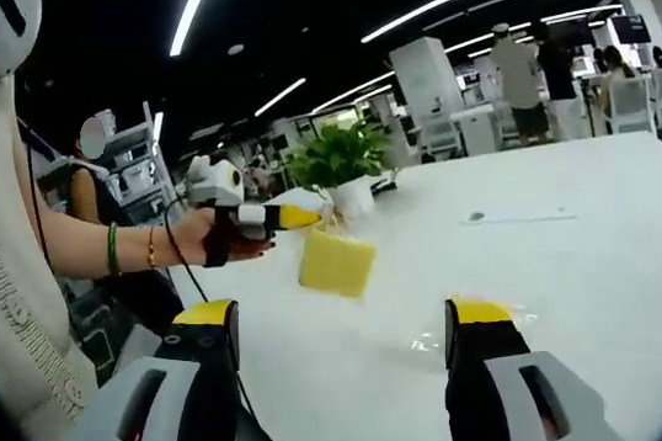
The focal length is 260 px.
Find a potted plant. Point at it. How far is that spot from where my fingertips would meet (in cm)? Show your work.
Where the fingertips would meet: pixel (362, 295), depth ~ 12.8 cm
Potted plant: pixel (337, 161), depth ~ 77.9 cm
Forward = object depth - fingertip depth = 77.9 - 12.8 = 65.1 cm
Right of the fingertips ~ -2.2 cm
Down from the fingertips ~ -13.8 cm
Distance = sqrt(forward**2 + right**2 + down**2) = sqrt(65.1**2 + (-2.2)**2 + (-13.8)**2) = 66.6 cm
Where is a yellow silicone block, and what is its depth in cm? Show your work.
Pixel: (335, 264)
Edges: (302, 255), (369, 274)
Size in the image = sqrt((369 - 302)**2 + (274 - 255)**2) = 70 px
Actual size ~ 8.2 cm
Distance = focal length * actual size / size in the image = 260 * 8.2 / 70 = 30.5 cm
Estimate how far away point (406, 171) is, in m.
1.27
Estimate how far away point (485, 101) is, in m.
4.84
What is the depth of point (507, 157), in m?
0.87
